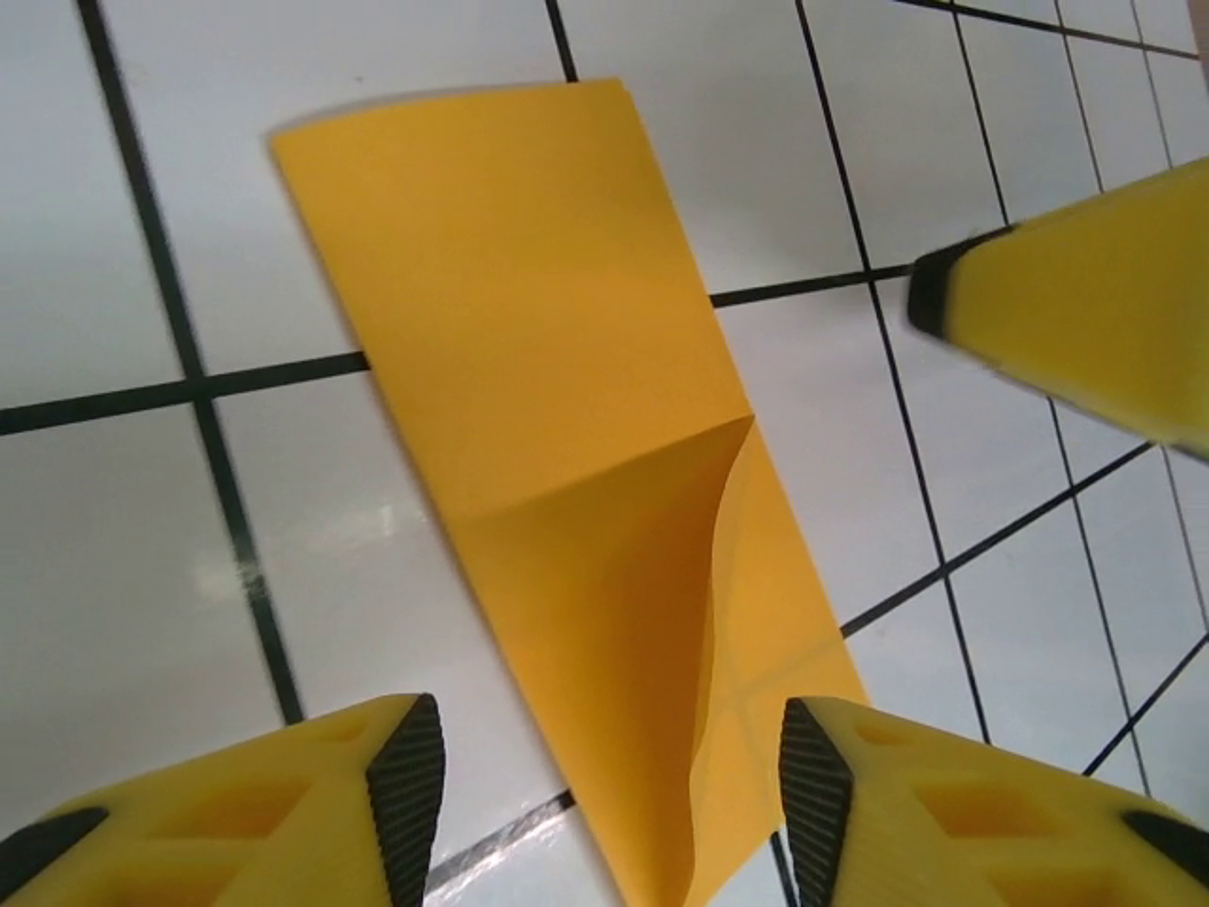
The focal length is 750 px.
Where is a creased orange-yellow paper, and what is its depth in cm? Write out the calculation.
Location: (497, 235)
Edges: (439, 99), (770, 831)
Apparent span = sqrt((770 - 439)^2 + (831 - 99)^2) = 803 px
Physical span ≈ 19.3 cm
Distance = focal length * physical span / apparent span = 750 * 19.3 / 803 = 18.0 cm
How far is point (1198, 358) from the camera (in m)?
0.087
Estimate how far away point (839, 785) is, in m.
0.072
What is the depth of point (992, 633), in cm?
25.8
